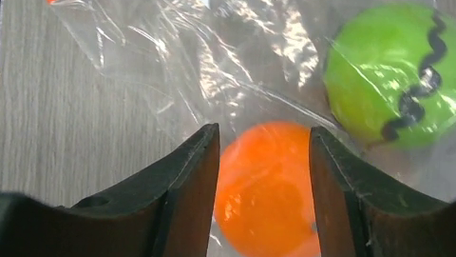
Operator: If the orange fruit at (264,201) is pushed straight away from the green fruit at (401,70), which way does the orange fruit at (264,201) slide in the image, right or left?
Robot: left
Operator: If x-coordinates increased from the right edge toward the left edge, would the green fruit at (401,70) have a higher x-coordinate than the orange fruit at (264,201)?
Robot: no
